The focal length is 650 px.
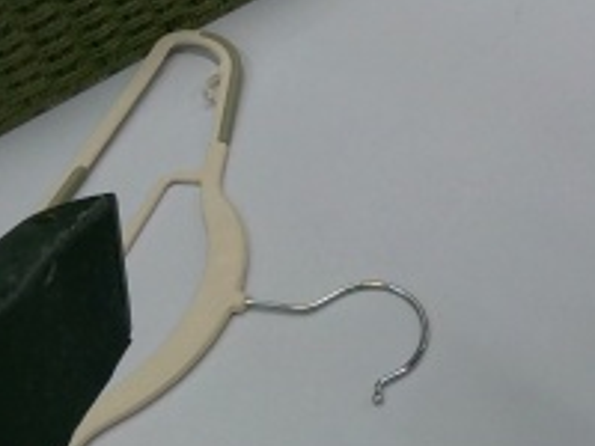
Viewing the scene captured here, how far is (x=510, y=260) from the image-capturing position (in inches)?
10.21

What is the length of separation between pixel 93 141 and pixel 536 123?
0.25 m

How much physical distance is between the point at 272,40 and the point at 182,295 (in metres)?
0.21

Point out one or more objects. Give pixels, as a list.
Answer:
- hanger (212, 224)

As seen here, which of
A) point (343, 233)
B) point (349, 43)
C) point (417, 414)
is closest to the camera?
point (417, 414)

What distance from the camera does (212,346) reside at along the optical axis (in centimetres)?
26.4

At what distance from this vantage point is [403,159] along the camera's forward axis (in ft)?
1.04

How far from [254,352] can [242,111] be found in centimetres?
16.6

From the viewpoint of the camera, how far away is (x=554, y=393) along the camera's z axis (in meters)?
0.22

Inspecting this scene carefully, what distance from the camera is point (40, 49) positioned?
39.9cm

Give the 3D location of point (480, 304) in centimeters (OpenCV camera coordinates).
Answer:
(7.1, 3.2, 24.8)

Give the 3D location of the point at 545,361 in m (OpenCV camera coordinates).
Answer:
(0.088, 0.049, 0.225)

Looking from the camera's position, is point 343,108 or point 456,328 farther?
point 343,108

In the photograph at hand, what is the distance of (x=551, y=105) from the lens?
0.32 meters

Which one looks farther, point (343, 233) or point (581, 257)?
point (343, 233)

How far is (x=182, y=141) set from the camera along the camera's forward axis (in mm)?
368

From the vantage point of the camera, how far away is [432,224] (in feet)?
0.93

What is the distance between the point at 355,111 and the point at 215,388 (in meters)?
0.17
